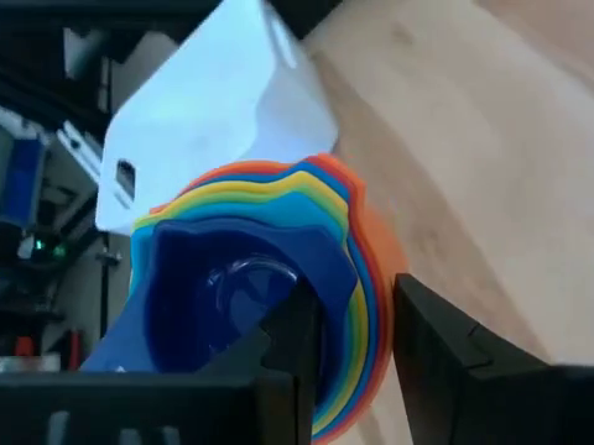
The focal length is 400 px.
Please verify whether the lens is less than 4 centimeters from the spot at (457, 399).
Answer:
no
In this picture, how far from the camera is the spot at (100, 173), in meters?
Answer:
0.360 meters
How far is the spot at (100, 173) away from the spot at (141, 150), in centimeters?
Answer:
4.5 centimeters
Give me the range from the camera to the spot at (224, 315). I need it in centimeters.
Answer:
11.2 centimeters
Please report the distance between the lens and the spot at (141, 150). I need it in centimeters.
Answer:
38.7 centimeters
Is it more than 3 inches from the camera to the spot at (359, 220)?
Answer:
yes
